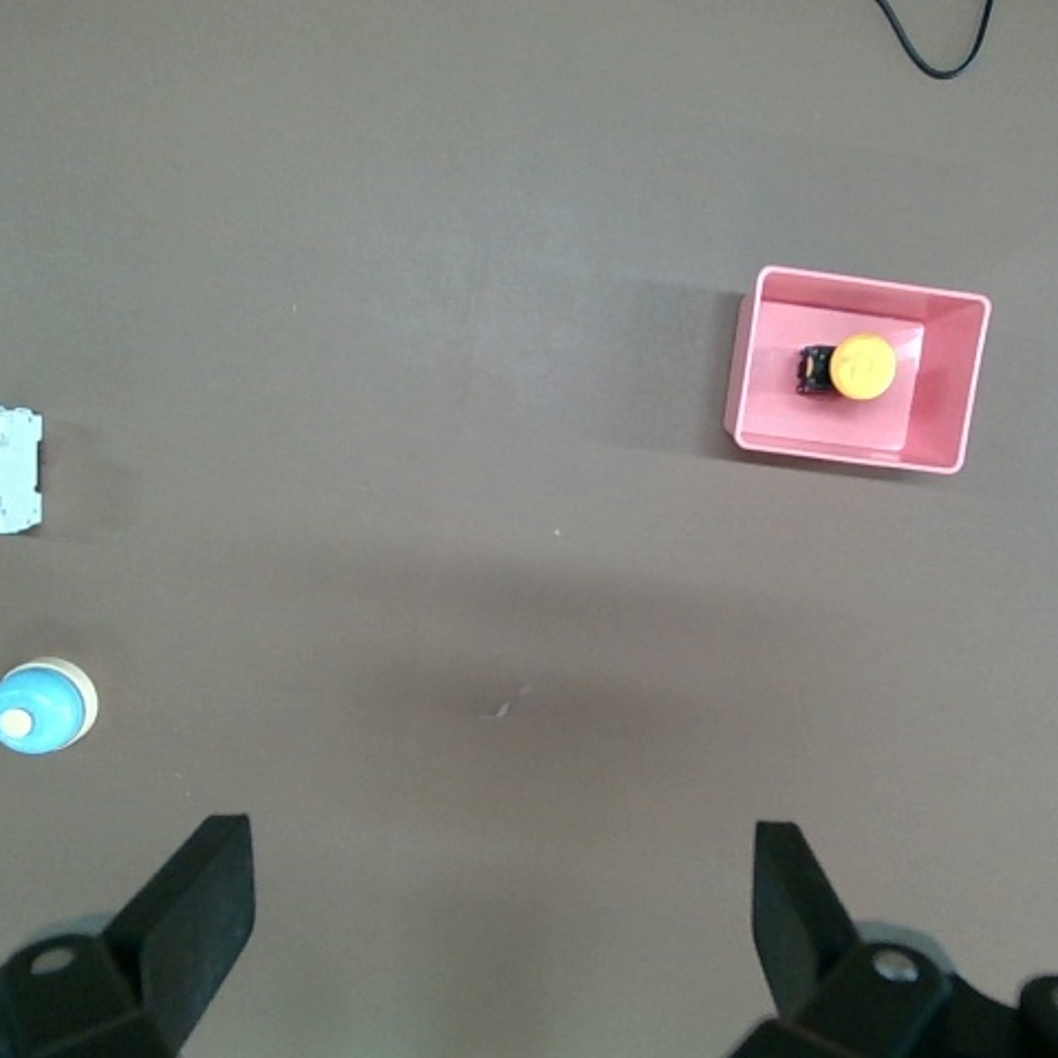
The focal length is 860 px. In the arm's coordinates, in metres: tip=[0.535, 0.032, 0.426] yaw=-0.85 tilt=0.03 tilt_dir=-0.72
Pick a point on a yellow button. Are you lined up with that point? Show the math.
Yellow button: at (862, 362)
Going straight down, the gripper lands at: (528, 549)
Error right in the image ≈ 0.201 m
Error up in the image ≈ 0.119 m
Image right, in the arm's axes = (cos(yaw), sin(yaw)) = (cos(-0.85), sin(-0.85)) = (0.660, -0.751)
Image up, in the arm's axes = (-sin(yaw), cos(yaw)) = (0.751, 0.660)
Move = error right × image right + error up × image up = 0.201 × (0.660, -0.751) + 0.119 × (0.751, 0.660) = (0.222, -0.072) m
Target = tip + move = (0.535, 0.032) + (0.222, -0.072) = (0.757, -0.040) m
Distance to move = √(0.222² + (-0.072)²) = 0.233 m
Lined up (within 0.02 m)? 0.233 ≥ 0.02, so no
